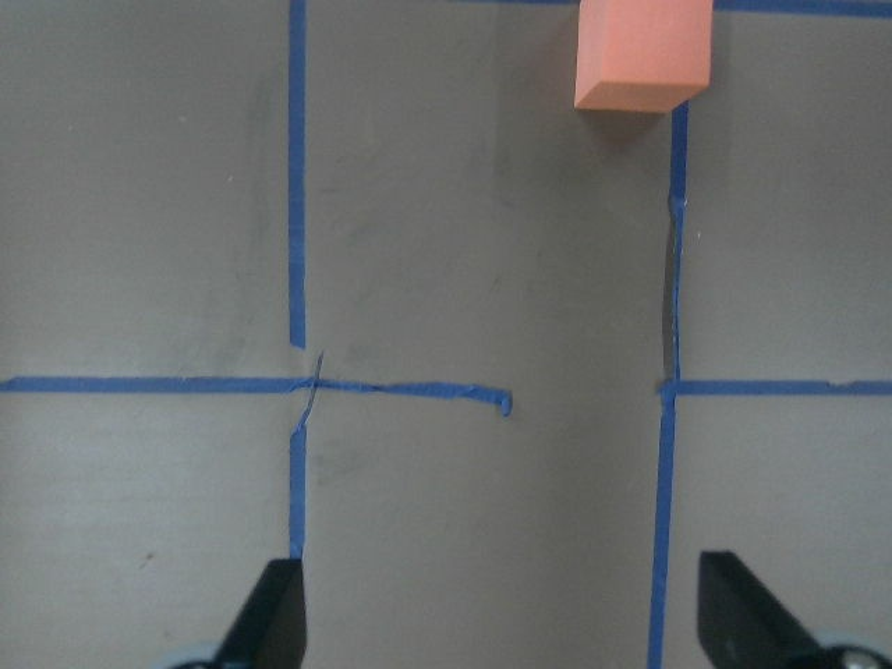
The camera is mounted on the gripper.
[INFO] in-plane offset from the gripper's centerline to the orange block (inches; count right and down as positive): [3.5, -7.2]
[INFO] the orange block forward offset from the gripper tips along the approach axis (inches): 8.0
